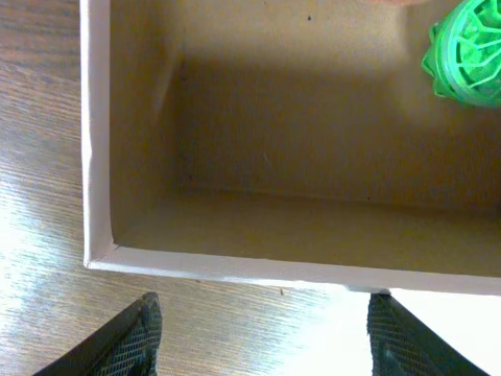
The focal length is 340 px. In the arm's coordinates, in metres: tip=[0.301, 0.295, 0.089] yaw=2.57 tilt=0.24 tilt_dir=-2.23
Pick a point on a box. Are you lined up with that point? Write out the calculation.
Box: pixel (287, 170)
Going straight down, the gripper lands at: (252, 216)
Gap right in the picture ≈ 0.019 m
Gap up in the picture ≈ 0.026 m
Picture right, in the arm's axes = (cos(yaw), sin(yaw)) = (cos(2.57), sin(2.57)) = (-0.841, 0.541)
Picture up, in the arm's axes = (-sin(yaw), cos(yaw)) = (-0.541, -0.841)
Move = gap right × picture right + gap up × picture up = 0.019 × (-0.841, 0.541) + 0.026 × (-0.541, -0.841) = (-0.030, -0.012) m
New position = tip + move = (0.301, 0.295) + (-0.030, -0.012) = (0.271, 0.283) m
Length of the move = √((-0.030)² + (-0.012)²) = 0.032 m
Lined up (within 0.02 m)? 0.032 ≥ 0.02, so no
